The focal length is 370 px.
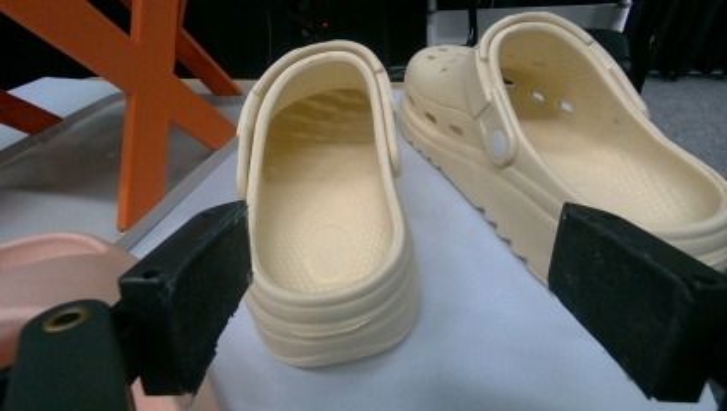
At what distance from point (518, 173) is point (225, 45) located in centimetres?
154.7

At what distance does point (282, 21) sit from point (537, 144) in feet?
4.989

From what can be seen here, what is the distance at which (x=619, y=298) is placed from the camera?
7.3cm

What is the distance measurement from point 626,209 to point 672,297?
0.158 m

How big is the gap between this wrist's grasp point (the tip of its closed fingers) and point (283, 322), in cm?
6.7

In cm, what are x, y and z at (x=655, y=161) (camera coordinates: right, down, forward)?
(15.8, -2.3, 20.0)

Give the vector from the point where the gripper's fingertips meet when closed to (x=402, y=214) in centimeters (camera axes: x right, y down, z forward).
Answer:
(0.9, -0.2, 5.6)

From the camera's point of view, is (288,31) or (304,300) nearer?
(304,300)

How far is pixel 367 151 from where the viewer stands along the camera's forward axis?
0.274 meters

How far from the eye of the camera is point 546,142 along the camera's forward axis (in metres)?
0.255

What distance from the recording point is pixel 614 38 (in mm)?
1026

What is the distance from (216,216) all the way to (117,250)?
0.153 meters

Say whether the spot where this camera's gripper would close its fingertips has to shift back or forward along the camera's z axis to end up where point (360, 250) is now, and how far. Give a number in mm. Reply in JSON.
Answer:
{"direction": "forward", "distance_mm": 72}

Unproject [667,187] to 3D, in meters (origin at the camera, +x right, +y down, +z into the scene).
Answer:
(0.158, -0.009, 0.192)

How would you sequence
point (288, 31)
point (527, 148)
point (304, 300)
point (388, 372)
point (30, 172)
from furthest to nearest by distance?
point (288, 31)
point (30, 172)
point (527, 148)
point (388, 372)
point (304, 300)

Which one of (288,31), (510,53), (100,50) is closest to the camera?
(100,50)

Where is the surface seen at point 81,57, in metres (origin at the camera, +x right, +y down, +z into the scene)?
(-0.157, -0.083, 0.206)

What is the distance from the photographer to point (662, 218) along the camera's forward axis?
18.3cm

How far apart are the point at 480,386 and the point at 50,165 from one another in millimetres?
415

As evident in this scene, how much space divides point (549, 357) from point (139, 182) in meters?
0.264

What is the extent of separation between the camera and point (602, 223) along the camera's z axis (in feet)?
0.265

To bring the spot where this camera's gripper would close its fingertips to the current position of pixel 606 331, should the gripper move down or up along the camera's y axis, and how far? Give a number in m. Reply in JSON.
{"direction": "down", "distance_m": 0.020}

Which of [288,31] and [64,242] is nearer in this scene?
[64,242]

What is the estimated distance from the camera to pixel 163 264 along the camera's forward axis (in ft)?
0.217

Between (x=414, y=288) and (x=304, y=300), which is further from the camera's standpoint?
(x=414, y=288)

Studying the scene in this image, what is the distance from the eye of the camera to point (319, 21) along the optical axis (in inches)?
75.51

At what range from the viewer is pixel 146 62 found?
9.64 inches
